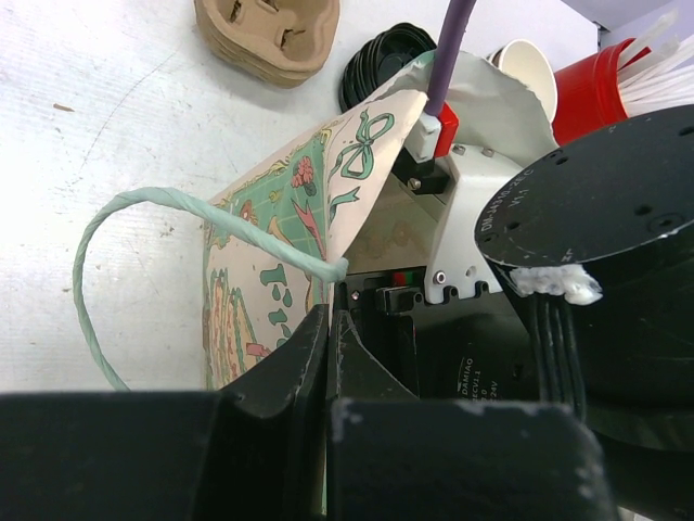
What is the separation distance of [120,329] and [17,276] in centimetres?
7.5

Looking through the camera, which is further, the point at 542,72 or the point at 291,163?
the point at 542,72

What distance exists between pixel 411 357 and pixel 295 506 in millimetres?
104

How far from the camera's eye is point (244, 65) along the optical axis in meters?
0.33

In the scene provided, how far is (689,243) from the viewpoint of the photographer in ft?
0.24

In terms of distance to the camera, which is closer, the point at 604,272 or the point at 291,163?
the point at 604,272

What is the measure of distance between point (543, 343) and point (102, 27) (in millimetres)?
379

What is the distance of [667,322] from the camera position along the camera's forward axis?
0.08 meters

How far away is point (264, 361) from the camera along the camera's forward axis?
9.3 cm

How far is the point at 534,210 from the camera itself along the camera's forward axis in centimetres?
10.5

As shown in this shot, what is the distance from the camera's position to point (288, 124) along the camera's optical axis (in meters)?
0.40

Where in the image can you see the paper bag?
(271,261)

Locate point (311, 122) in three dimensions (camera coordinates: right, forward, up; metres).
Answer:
(-0.032, 0.413, 0.139)

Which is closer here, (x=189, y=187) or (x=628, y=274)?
(x=628, y=274)

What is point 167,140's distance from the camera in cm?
34.3

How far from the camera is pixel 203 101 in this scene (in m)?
0.36

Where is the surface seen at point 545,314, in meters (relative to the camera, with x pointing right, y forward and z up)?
(0.044, 0.094, -0.011)

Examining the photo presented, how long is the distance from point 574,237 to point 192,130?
1.101 feet
